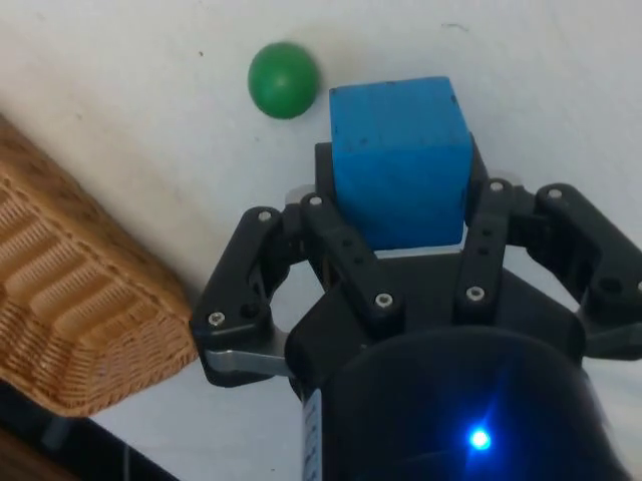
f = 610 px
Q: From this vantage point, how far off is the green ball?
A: Around 34.7cm.
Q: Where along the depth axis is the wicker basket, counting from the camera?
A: 53.5cm from the camera.
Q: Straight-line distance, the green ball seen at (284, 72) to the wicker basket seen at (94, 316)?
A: About 30.3cm.
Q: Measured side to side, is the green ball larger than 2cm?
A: yep
